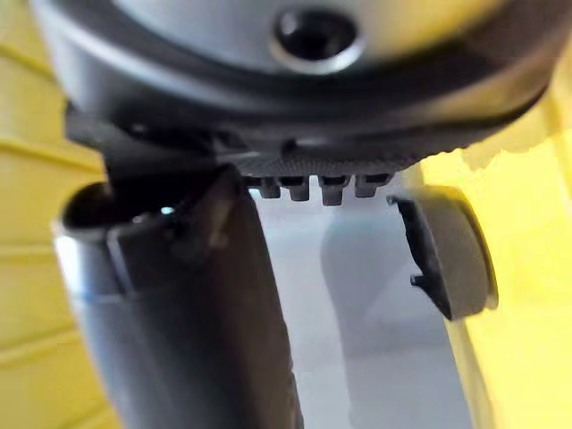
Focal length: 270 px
the depth at the spot at (167, 388)? (Unit: centimeters)
4.5 centimetres

What depth would a depth sensor at the camera report for the spot at (12, 269)? (Unit: centimeters)
5.4 centimetres

How far off is the spot at (79, 296) from whoever took this picture? (Unit: centimeters)
3.9 centimetres

Now find how far the spot at (273, 333) is from the spot at (12, 269). (Unit: centimeters)
5.6 centimetres

Is it the spot at (483, 197) or the spot at (491, 415) that's farther from the camera?
The spot at (491, 415)

Give the depth of the spot at (131, 67) relative to the camera. (Unit: centimeters)
4.1 centimetres

Give the depth of the spot at (273, 333) relative to the camera. (Unit: centimeters)
6.0 centimetres

How far apart, point to point, are the spot at (167, 388) and the spot at (491, 415)? (Unit: centimeters)
13.0 centimetres

